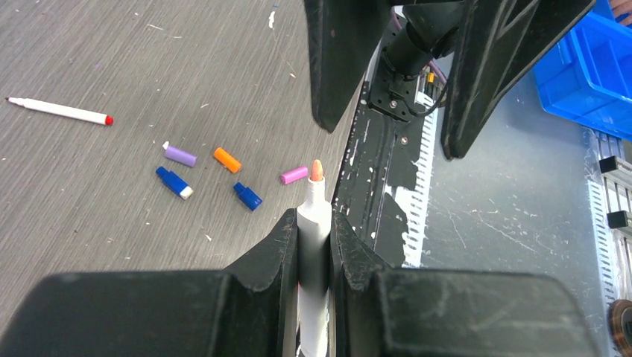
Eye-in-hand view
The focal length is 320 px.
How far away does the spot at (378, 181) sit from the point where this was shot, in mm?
415

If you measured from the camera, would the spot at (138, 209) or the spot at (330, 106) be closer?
spot at (330, 106)

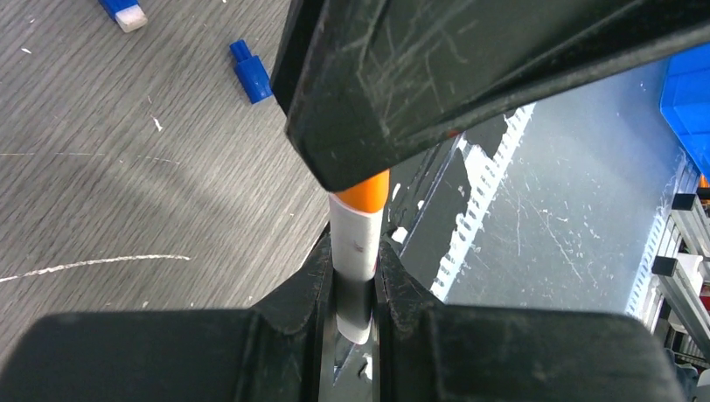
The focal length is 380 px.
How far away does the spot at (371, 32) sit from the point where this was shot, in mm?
44

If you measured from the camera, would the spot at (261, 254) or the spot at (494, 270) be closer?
spot at (261, 254)

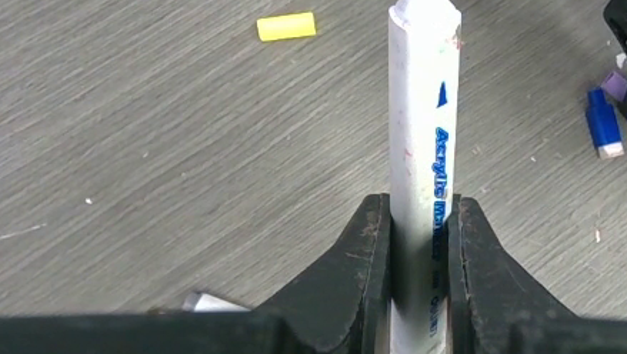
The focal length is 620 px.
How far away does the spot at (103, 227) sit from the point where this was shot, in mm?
344

